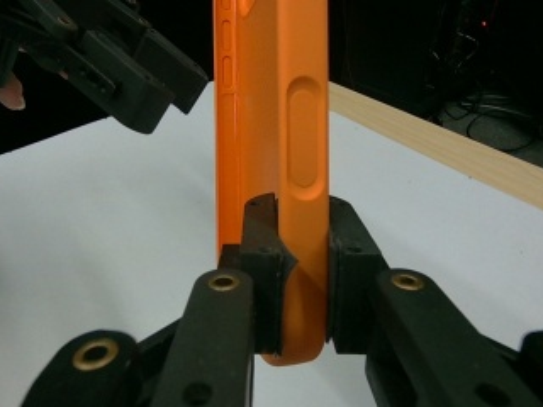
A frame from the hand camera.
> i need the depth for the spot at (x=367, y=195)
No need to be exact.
roughly 14 in
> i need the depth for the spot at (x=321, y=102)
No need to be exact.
roughly 3 in
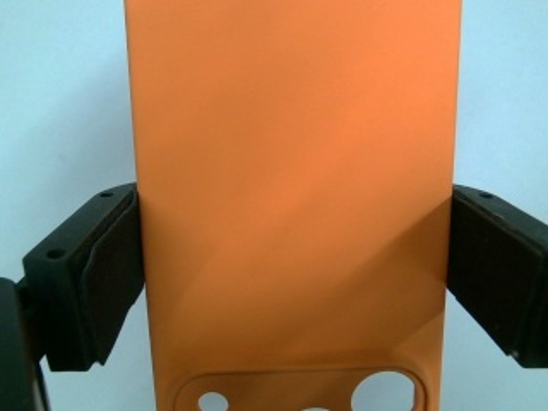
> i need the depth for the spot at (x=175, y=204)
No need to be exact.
roughly 3 in
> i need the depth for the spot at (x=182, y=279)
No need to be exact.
roughly 3 in
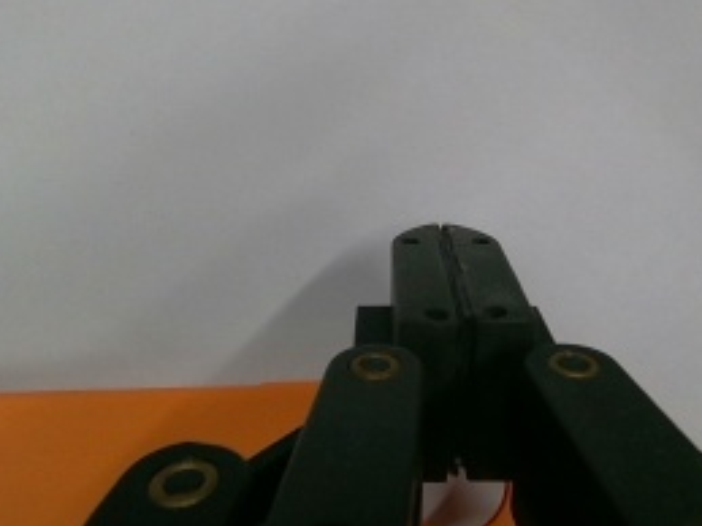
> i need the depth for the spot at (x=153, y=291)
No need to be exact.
roughly 4 in
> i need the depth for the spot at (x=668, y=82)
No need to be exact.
roughly 6 in
